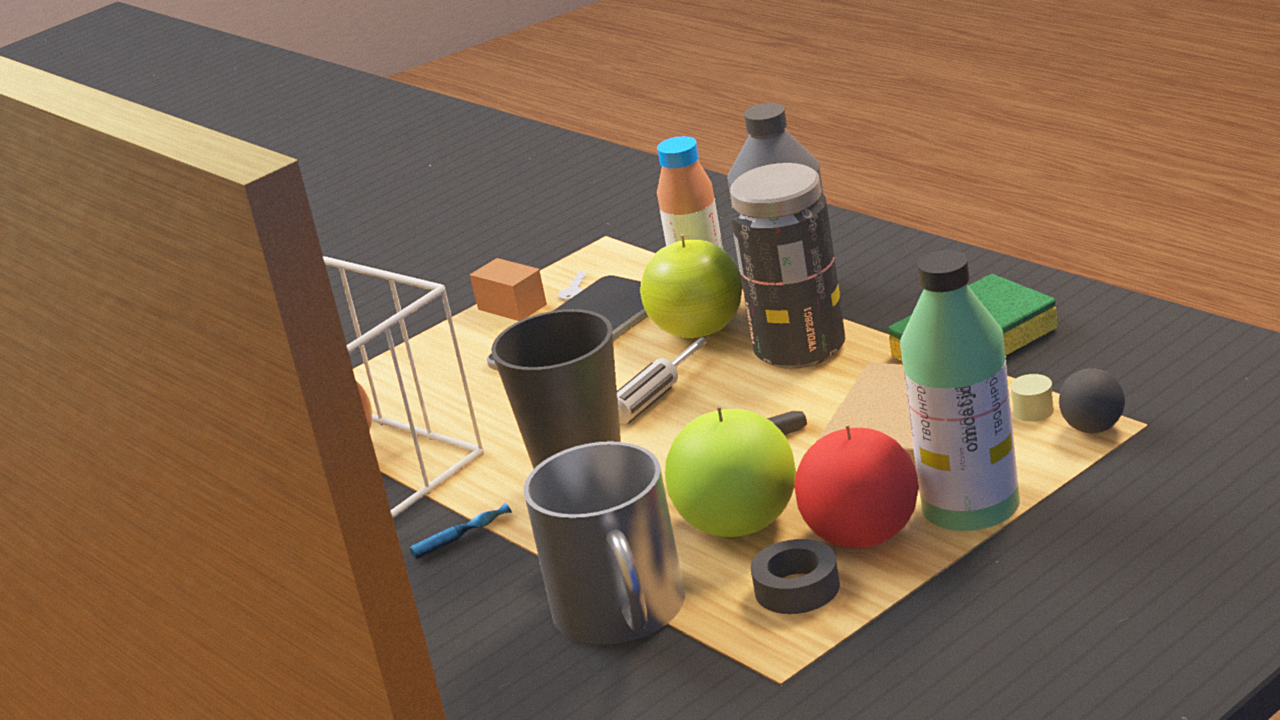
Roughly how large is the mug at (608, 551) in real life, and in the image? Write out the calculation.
True size ≈ 12.4 cm
Edges: (584, 445), (629, 640)
Apparent size = √((629 - 584)² + (640 - 445)²) = 200 px
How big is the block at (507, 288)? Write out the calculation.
True size ≈ 6.2 cm
Edges: (471, 279), (545, 299)
Apparent size = √((545 - 471)² + (299 - 279)²) = 77 px
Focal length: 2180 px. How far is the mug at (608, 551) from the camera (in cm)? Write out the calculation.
Depth = focal length · true size / apparent size = 2180 · 12.4 / 200 = 135.2 cm
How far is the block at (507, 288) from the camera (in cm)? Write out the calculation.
Depth = focal length · true size / apparent size = 2180 · 6.2 / 77 = 175.5 cm
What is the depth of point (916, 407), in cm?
133.9
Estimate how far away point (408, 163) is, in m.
2.060
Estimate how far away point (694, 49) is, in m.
4.071
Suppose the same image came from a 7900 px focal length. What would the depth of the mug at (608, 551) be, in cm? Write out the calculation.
Depth = focal length · true size / apparent size = 7900 · 12.4 / 200 = 489.8 cm
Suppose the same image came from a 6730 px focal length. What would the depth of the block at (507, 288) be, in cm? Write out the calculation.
Depth = focal length · true size / apparent size = 6730 · 6.2 / 77 = 541.9 cm
